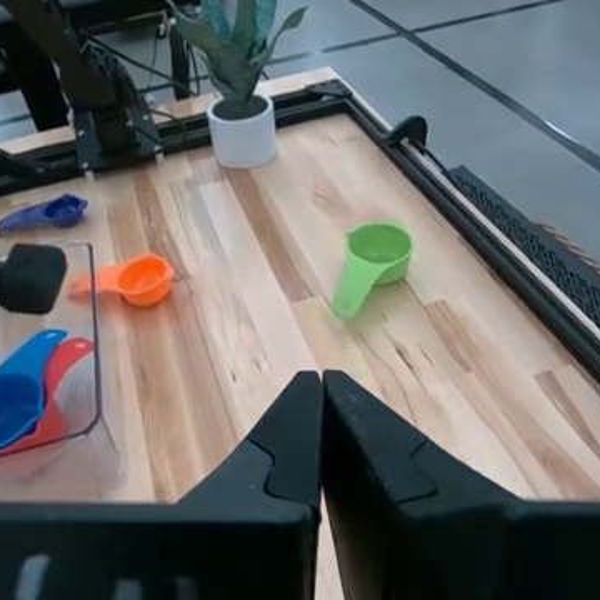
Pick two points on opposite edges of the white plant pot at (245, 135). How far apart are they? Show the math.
True size ≈ 9.5 cm
Edge pixels: (211, 136), (276, 128)
Apparent size = √((276 - 211)² + (136 - 128)²) = 65 px
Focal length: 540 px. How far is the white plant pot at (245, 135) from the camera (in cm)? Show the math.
Distance = focal length · true size / apparent size = 540 · 9.5 / 65 = 78.9 cm
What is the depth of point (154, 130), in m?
0.85
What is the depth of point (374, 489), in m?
0.07
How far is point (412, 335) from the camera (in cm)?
55.3
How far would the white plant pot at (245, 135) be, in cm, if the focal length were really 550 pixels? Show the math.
Distance = focal length · true size / apparent size = 550 · 9.5 / 65 = 80.4 cm
